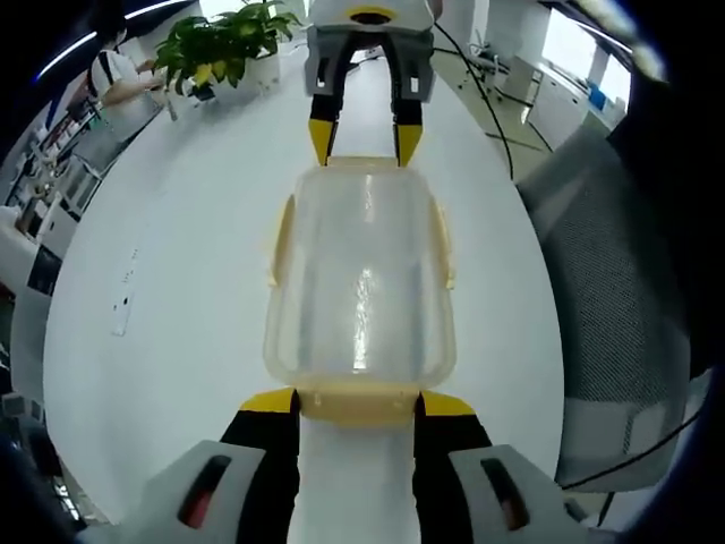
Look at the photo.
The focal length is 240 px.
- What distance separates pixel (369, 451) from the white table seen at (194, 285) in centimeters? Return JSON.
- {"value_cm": 26.1}
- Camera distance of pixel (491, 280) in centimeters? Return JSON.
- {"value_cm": 23.2}
